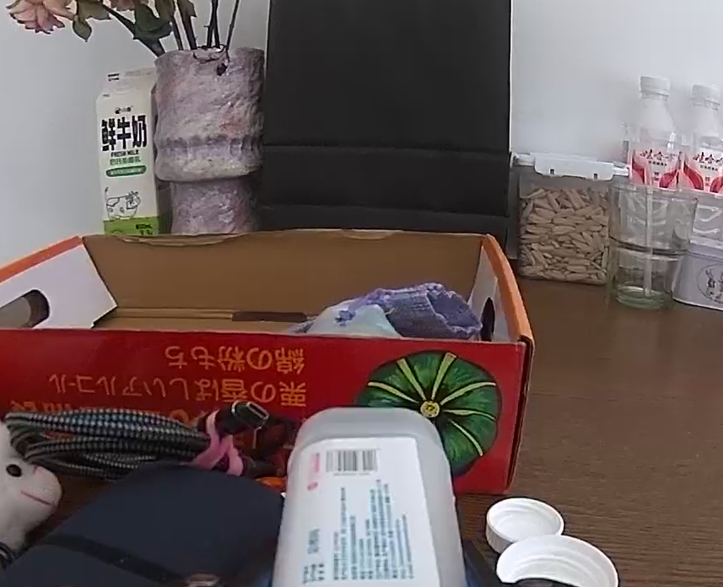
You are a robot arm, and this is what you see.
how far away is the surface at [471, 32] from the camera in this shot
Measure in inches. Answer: Roughly 22.7 inches.
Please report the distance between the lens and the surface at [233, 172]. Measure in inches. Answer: Roughly 26.8 inches.
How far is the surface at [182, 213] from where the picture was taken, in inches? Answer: Roughly 28.1 inches.
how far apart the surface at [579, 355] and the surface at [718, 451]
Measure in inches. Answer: Roughly 5.7 inches.
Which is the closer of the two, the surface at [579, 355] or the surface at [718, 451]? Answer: The surface at [718, 451].
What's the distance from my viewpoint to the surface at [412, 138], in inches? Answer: Roughly 24.5 inches.
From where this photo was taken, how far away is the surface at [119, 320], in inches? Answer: Roughly 19.4 inches.
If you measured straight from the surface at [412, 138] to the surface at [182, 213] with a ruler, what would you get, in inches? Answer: Roughly 11.0 inches.
